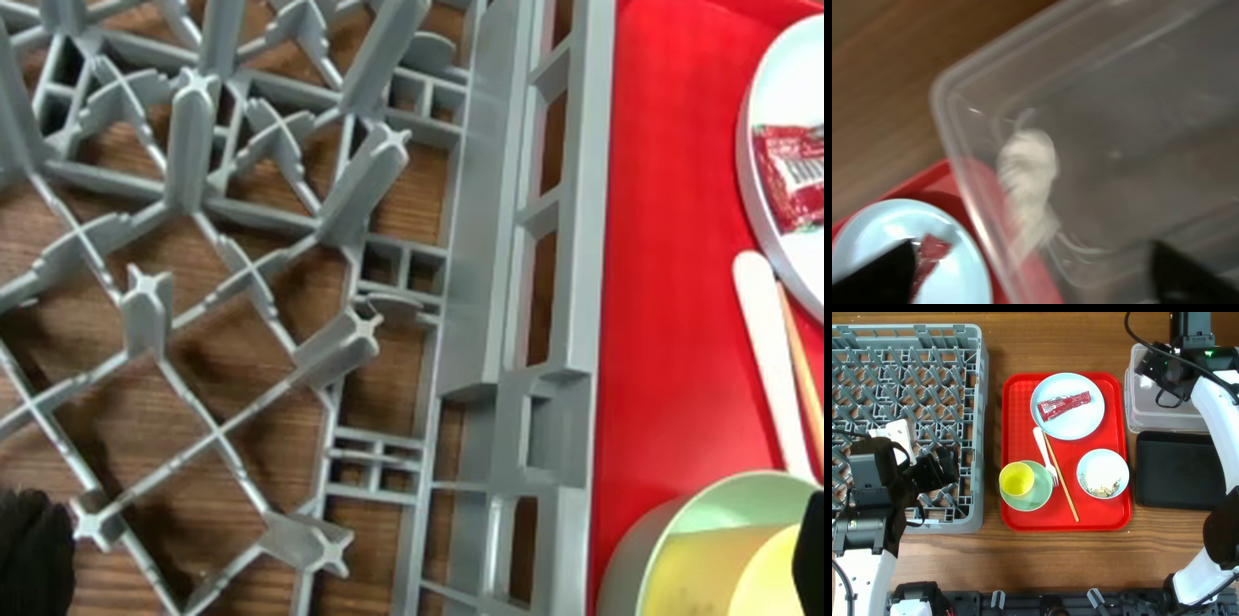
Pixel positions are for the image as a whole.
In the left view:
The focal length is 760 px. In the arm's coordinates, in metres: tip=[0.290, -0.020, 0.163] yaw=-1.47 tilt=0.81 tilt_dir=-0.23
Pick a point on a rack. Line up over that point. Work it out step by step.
Rack: at (157, 194)
Where the gripper would land: (280, 509)
Offset right in the image: about -0.045 m
Offset up in the image: about 0.102 m
Image right, in the arm's axes = (cos(yaw), sin(yaw)) = (cos(-1.47), sin(-1.47)) = (0.101, -0.995)
Image up, in the arm's axes = (-sin(yaw), cos(yaw)) = (0.995, 0.101)
Move = offset right * image right + offset up * image up = -0.045 * (0.101, -0.995) + 0.102 * (0.995, 0.101) = (0.097, 0.055) m
New position = tip + move = (0.290, -0.020) + (0.097, 0.055) = (0.387, 0.035) m
Length of the move = sqrt(0.097^2 + 0.055^2) = 0.112 m
Lined up before the move (within 0.02 m)? 0.112 >= 0.02, so no
